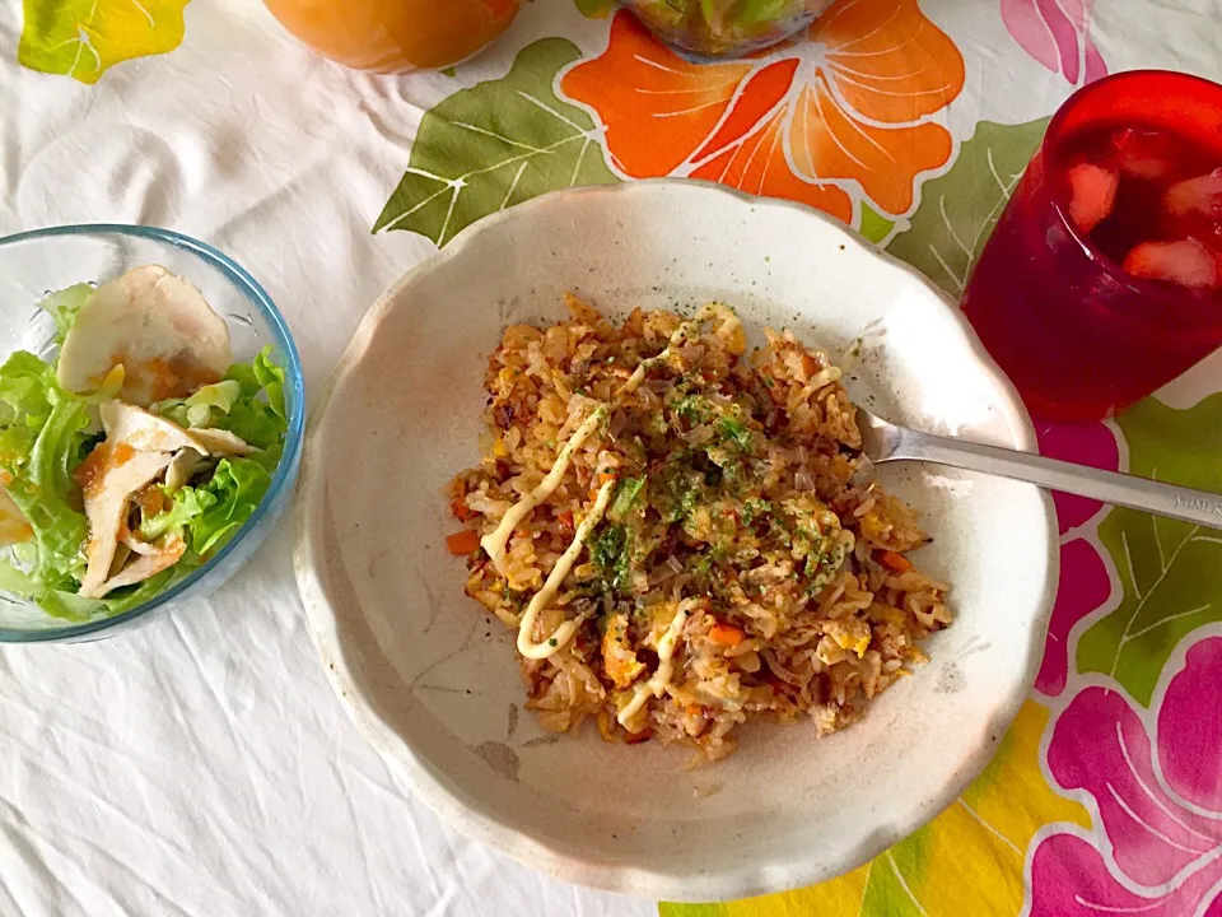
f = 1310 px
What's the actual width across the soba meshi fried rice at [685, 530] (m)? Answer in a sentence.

That'd be about 0.150 m.

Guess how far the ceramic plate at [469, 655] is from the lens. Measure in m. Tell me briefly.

Estimated at 0.387 m.

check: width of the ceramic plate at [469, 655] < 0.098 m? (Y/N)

N.

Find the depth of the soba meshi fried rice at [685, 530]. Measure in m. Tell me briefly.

Approximately 0.393 m.

